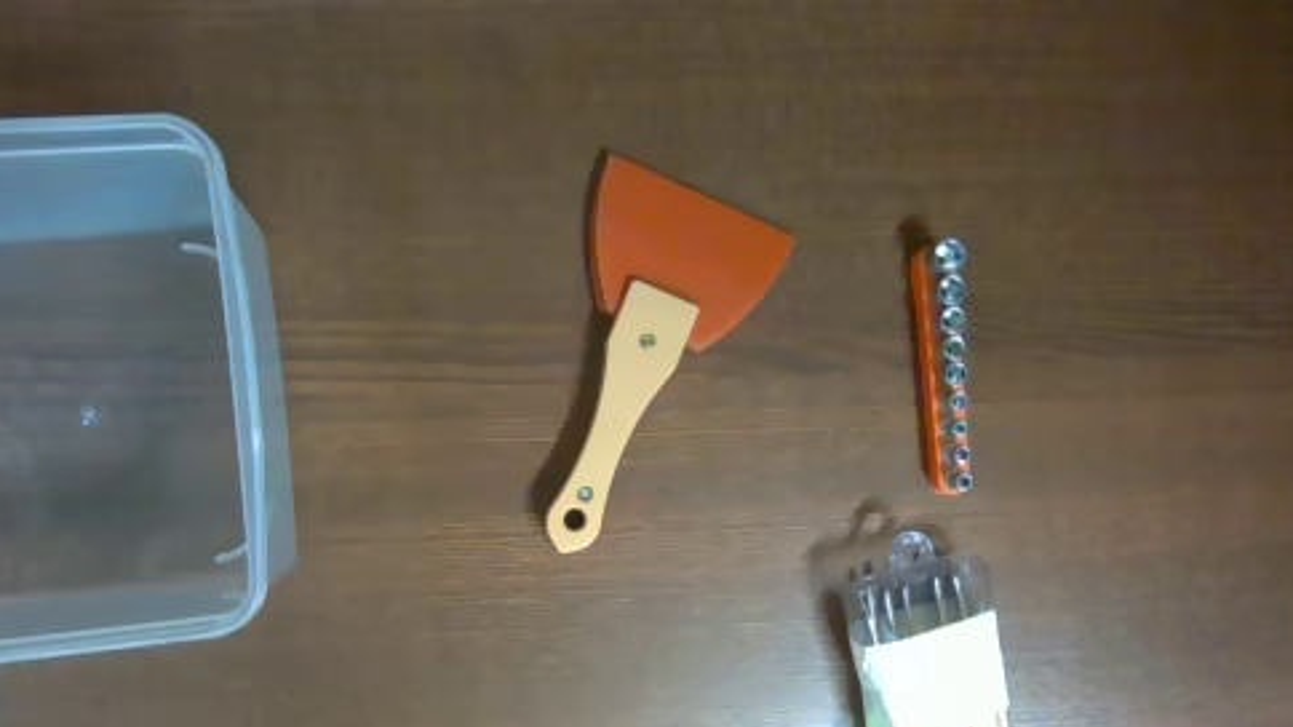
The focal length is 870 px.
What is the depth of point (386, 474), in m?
0.409
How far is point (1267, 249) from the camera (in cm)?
44.8
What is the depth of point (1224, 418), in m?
0.448
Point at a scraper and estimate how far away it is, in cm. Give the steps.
Pixel: (690, 257)
Edges: (548, 527), (702, 195)
Apparent size = sqrt((702 - 548)^2 + (527 - 195)^2) = 366 px
True size: about 17.4 cm
Distance from the camera = focal length * true size / apparent size = 870 * 17.4 / 366 = 41.4 cm
